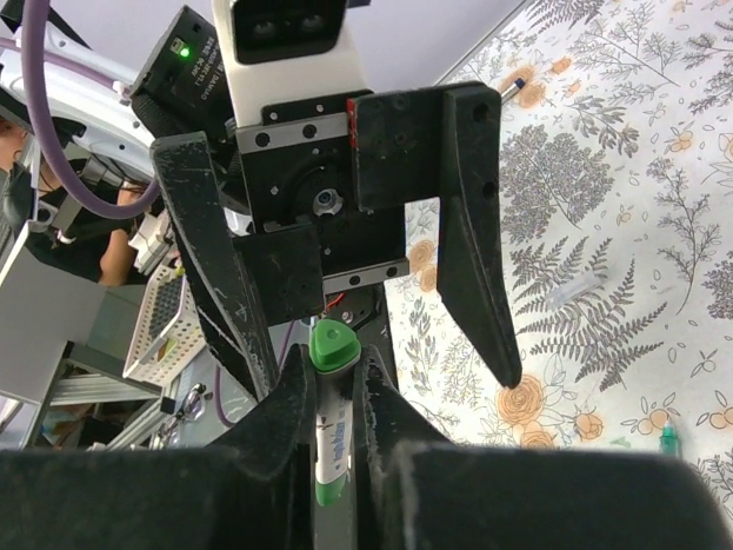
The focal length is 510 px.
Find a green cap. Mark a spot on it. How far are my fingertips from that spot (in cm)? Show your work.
Where the fingertips would meet: pixel (336, 351), depth ≈ 14.9 cm
Green cap: pixel (335, 346), depth ≈ 12.6 cm
Ahead = object depth - fingertip depth = 12.6 - 14.9 = -2.3 cm
Right of the fingertips ≈ 0.0 cm
Down from the fingertips ≈ -0.4 cm
Total distance = sqrt(ahead^2 + right^2 + down^2) = sqrt((-2.3)^2 + 0.0^2 + (-0.4)^2) = 2.3 cm
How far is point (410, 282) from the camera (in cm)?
55.2
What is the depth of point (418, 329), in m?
0.507
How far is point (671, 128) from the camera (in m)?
0.388
